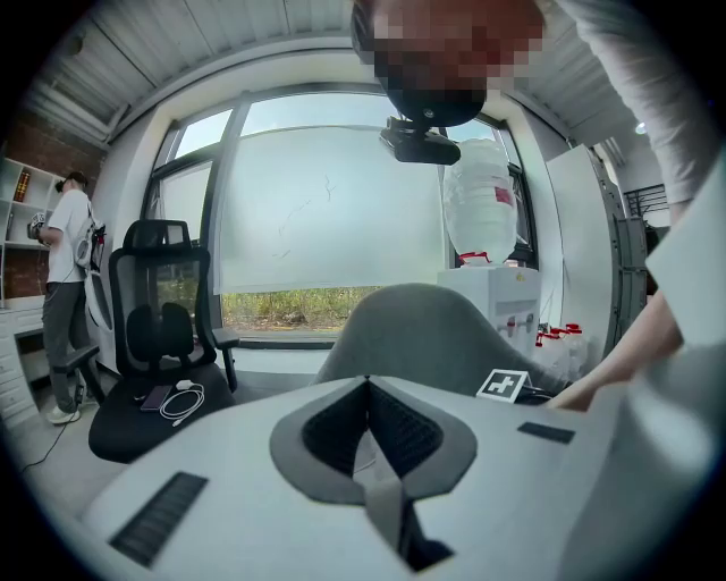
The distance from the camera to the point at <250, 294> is 105 centimetres.
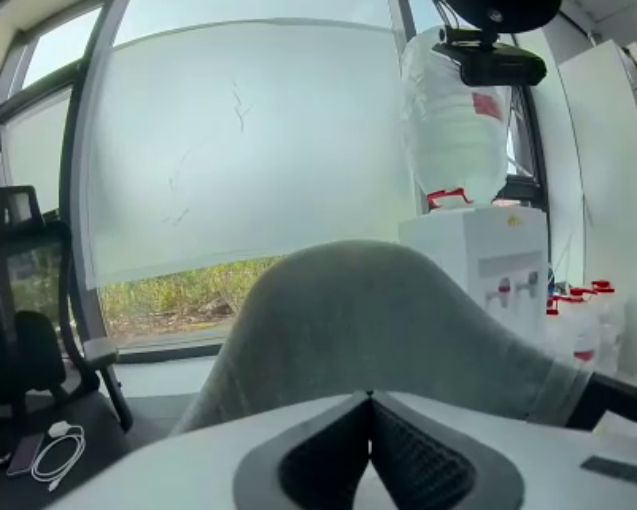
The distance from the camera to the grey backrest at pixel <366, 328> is 30 centimetres.
